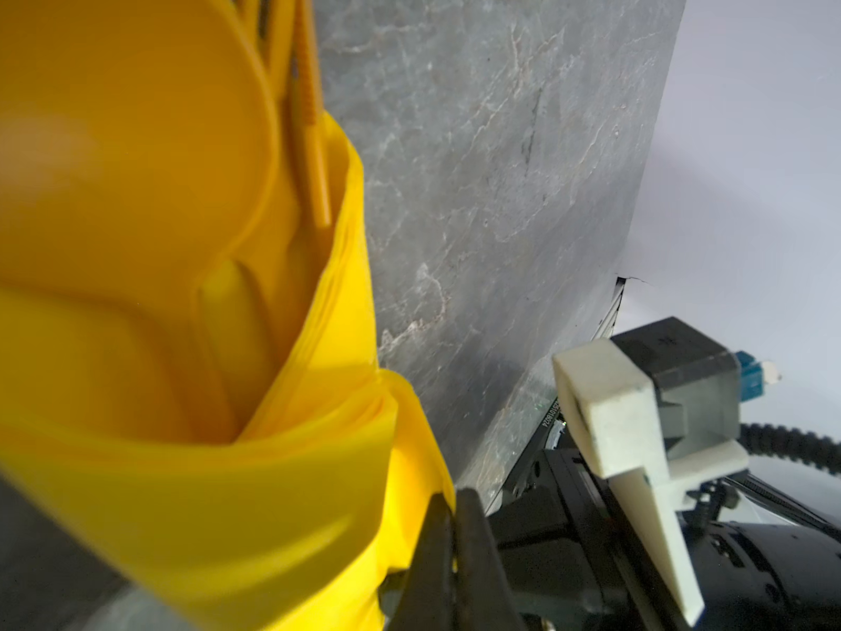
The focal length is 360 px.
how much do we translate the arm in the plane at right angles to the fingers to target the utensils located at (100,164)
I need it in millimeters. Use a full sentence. For a straight-on approach to the utensils located at (100,164), shift the end effector 49 millimetres left and 82 millimetres up.
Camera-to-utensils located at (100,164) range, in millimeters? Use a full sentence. Measured from the camera, the utensils located at (100,164) are 51 millimetres away.
